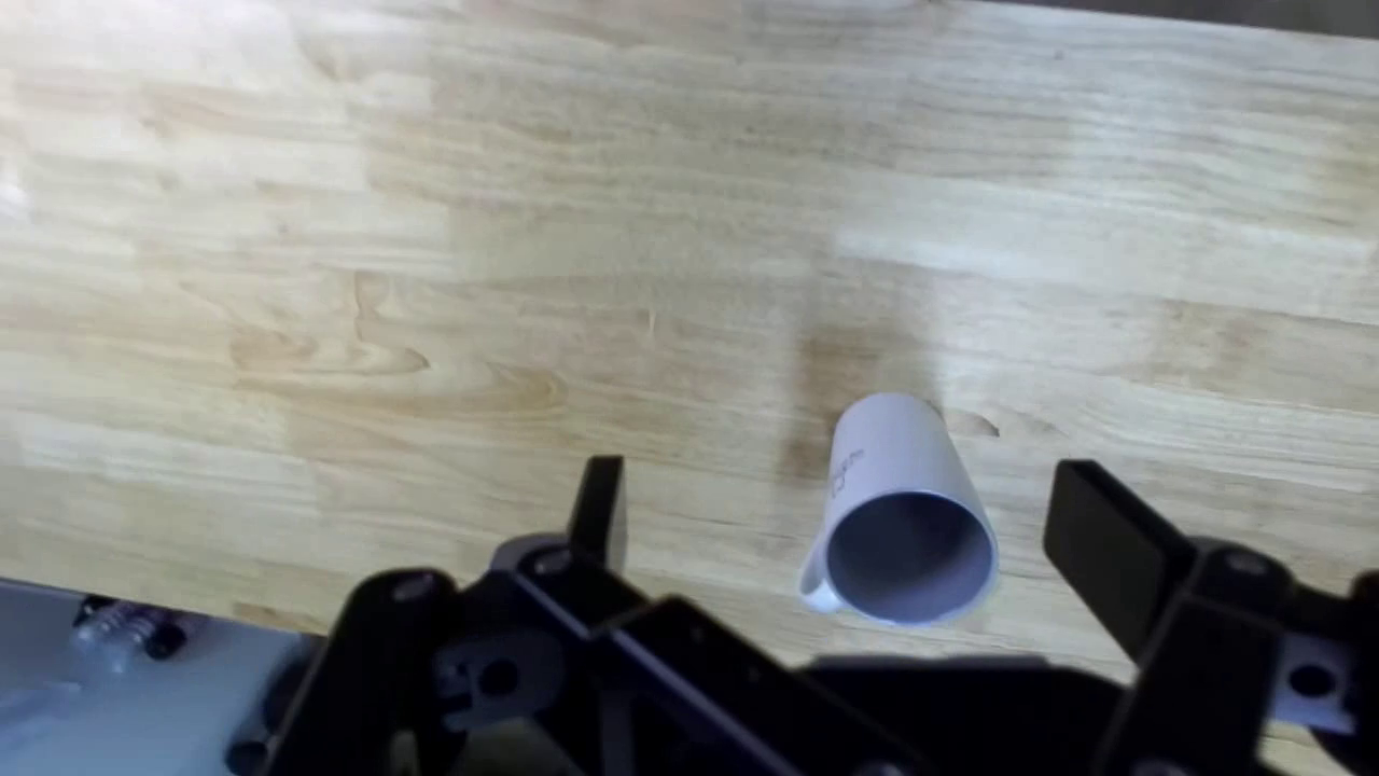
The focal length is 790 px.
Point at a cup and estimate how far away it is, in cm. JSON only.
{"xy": [902, 553], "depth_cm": 45.6}
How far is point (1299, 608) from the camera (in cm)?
11.1
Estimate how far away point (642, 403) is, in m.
0.520
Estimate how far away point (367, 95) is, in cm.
46.2
